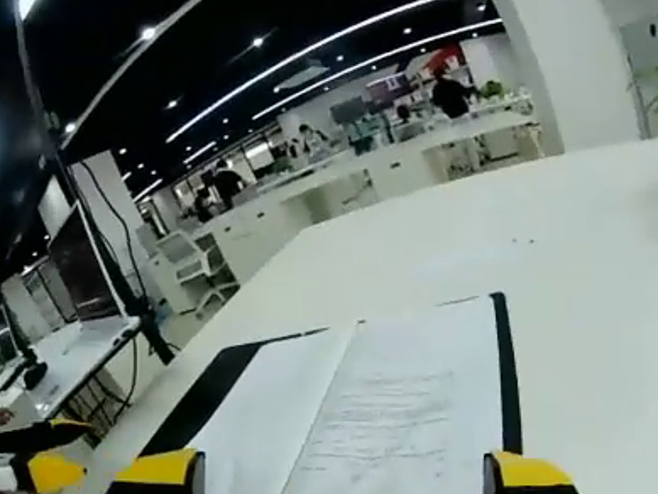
is point (466, 142) behind point (239, 153) depth-wise
Write 1 for yes and 0 for no. 0
If I'm looking through this camera, how far away is point (246, 259), in m? ~2.97 metres.
Point (416, 303) — depth, in m? ~0.48 metres.
